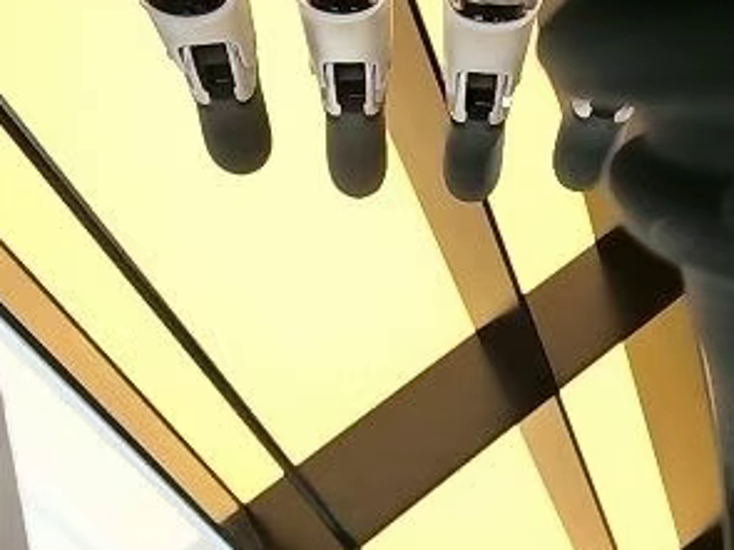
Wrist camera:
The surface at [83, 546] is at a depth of 0.461 meters.
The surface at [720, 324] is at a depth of 0.071 meters.
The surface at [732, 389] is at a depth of 0.074 meters.
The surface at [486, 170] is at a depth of 0.198 meters.
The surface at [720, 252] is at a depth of 0.066 meters.
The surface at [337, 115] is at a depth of 0.181 meters.
